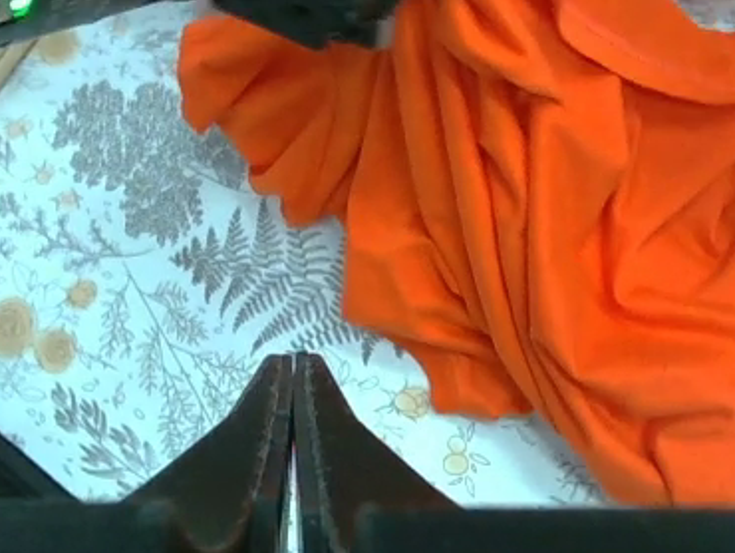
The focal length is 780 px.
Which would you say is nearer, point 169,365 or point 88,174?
point 169,365

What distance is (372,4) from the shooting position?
0.222 m

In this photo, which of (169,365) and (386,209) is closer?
(386,209)

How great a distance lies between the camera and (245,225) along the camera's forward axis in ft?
1.538

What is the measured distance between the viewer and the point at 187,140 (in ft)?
1.617

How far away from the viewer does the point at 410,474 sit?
9.0 centimetres

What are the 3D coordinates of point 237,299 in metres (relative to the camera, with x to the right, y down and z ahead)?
(-0.077, 0.014, 0.458)

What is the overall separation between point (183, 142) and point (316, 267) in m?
0.127

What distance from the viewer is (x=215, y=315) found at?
1.503ft

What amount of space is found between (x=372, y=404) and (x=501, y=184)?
5.64 inches

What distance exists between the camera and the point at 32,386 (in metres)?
0.474

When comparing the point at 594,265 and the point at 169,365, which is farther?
the point at 169,365

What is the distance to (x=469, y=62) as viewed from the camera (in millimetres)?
310

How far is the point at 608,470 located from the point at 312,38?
226mm

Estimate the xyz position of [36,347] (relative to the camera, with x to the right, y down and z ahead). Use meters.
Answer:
(-0.211, 0.045, 0.481)

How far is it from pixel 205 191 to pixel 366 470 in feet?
1.349

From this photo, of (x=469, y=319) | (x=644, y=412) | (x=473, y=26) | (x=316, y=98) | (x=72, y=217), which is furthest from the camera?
(x=72, y=217)

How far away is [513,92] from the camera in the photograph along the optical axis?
338mm

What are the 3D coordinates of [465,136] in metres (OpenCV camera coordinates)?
(0.043, -0.062, 0.350)

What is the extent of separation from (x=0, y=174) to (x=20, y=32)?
412 millimetres

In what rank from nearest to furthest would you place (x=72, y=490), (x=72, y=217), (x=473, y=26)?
(x=473, y=26) → (x=72, y=490) → (x=72, y=217)

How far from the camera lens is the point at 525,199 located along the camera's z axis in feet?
1.138

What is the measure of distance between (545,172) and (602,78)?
4.6cm
